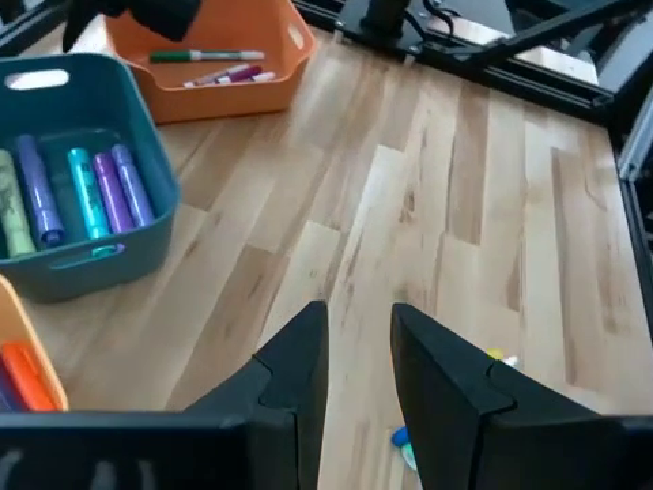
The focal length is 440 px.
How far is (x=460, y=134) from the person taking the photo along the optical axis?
0.562 metres

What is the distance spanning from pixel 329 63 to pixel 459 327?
39.3cm

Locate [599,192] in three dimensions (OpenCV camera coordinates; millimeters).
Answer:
(343, -66, 551)

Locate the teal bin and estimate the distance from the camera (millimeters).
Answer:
(59, 178), 393 millimeters

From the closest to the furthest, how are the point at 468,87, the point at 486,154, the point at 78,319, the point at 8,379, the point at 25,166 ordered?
the point at 8,379 → the point at 78,319 → the point at 25,166 → the point at 486,154 → the point at 468,87

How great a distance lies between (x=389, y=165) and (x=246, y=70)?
0.207 metres

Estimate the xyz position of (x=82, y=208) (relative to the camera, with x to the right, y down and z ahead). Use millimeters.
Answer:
(-206, -30, 370)

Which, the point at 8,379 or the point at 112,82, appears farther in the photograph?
the point at 112,82

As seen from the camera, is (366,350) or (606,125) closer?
(366,350)

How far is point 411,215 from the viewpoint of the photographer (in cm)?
46.2

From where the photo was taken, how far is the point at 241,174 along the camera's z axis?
44.7 cm

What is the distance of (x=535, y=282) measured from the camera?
444 millimetres

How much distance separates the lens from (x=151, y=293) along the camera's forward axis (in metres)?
0.354

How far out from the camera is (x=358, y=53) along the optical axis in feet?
2.045

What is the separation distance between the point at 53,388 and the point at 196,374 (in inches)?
4.03

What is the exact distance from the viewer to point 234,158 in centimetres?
45.8

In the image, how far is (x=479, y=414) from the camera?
0.199ft

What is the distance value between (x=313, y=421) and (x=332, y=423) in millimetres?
275
